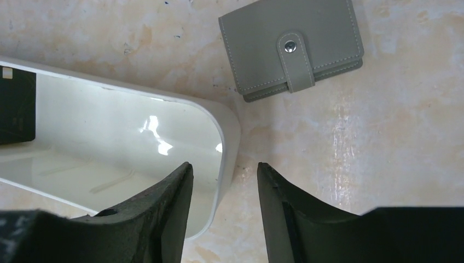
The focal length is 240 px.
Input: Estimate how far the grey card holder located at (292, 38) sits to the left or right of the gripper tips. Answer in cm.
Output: 5.3 cm right or so.
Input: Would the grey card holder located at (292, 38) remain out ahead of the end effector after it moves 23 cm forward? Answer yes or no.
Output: No
